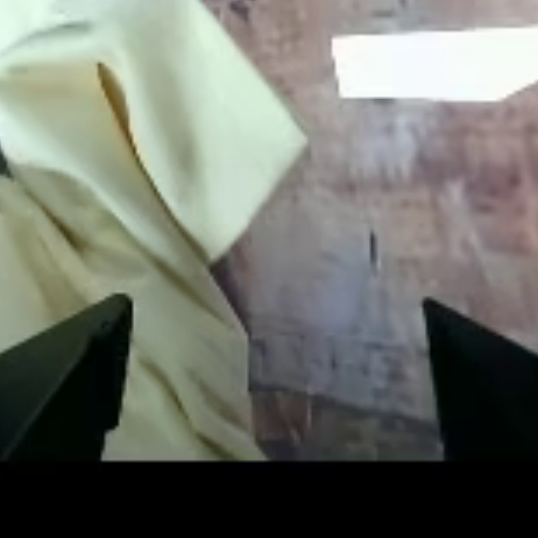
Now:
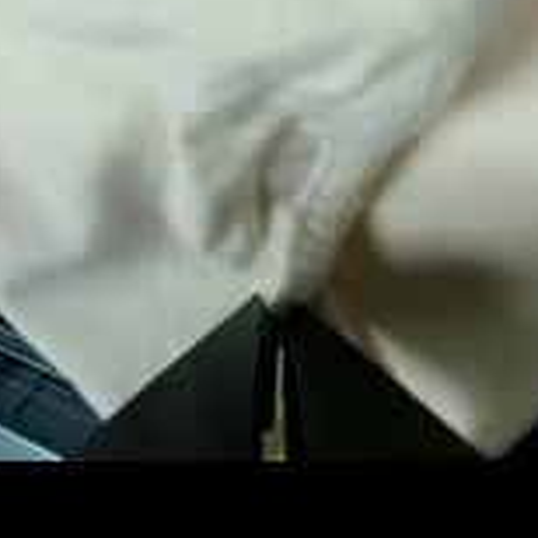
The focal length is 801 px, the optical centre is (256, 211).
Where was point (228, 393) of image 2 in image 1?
on the gripper
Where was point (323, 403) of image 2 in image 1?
on the gripper
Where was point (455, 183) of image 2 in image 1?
out of view
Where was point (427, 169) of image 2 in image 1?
out of view
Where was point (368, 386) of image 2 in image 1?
on the gripper
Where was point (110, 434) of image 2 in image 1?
on the gripper
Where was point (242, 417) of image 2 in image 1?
on the gripper
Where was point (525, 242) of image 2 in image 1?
out of view
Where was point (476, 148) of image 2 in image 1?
out of view
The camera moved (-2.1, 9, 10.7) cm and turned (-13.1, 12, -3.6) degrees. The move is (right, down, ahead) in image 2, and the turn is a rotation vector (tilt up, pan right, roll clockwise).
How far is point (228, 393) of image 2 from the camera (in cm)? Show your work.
Same point in image 1: it moves with the camera, so can't triangulate
Estimated depth ≈ 11.6 cm
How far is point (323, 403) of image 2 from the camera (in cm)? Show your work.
Same point in image 1: it moves with the camera, so can't triangulate
Estimated depth ≈ 11.5 cm
